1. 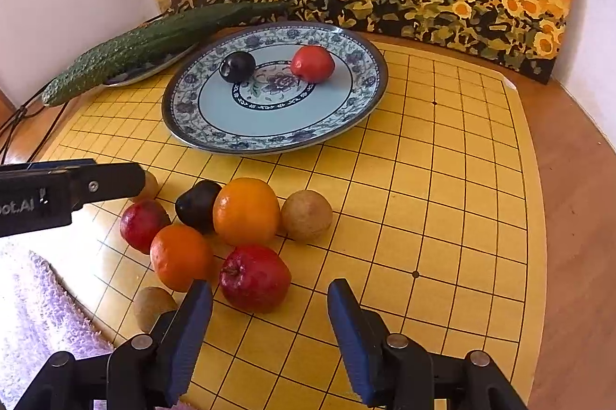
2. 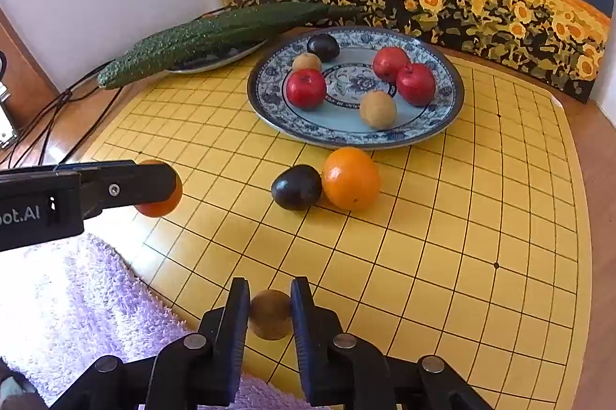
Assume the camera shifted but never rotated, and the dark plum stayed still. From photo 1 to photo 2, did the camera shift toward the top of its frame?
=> Yes
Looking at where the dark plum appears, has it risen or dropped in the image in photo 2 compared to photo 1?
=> Dropped
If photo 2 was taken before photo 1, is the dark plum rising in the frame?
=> Yes
